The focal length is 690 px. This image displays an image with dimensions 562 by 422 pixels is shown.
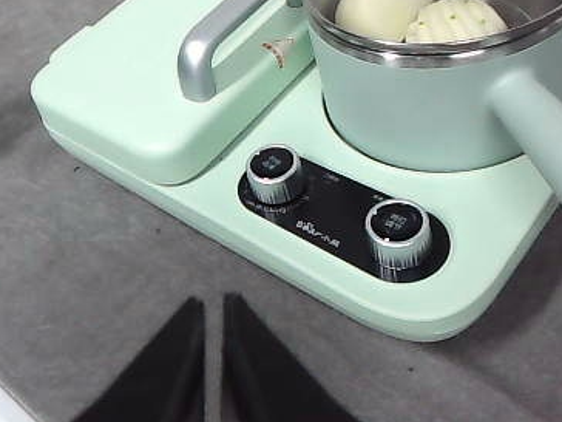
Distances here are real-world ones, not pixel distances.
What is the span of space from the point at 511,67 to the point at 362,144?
10.3 centimetres

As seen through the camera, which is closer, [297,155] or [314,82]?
[297,155]

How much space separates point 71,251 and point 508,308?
0.965 feet

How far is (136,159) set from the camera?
0.440 m

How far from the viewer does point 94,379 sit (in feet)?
1.420

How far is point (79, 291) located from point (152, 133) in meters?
0.126

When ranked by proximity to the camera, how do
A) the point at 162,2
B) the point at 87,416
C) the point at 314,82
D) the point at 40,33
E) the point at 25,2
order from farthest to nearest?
the point at 25,2 > the point at 40,33 > the point at 162,2 > the point at 314,82 > the point at 87,416

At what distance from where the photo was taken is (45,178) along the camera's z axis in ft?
1.825

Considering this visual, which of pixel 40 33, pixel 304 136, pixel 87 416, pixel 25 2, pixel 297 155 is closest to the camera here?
pixel 87 416

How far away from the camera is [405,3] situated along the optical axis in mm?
426

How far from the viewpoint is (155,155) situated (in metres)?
0.432

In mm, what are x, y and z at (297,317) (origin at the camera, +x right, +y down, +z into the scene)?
(9, 65, 436)

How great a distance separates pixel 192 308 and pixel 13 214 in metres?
0.459

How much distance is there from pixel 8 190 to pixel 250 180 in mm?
246

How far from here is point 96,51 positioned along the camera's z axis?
504 mm

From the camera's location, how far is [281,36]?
1.556 feet

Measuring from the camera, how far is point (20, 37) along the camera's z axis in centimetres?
70.1

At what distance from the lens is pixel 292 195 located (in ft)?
1.365

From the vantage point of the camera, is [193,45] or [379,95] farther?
[193,45]

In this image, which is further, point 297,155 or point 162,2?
point 162,2

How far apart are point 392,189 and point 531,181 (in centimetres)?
7.4

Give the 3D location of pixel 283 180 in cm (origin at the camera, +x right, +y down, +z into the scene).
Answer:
(0.1, -1.8, 40.9)

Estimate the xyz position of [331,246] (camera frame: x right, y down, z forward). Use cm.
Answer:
(2.8, 2.0, 39.5)
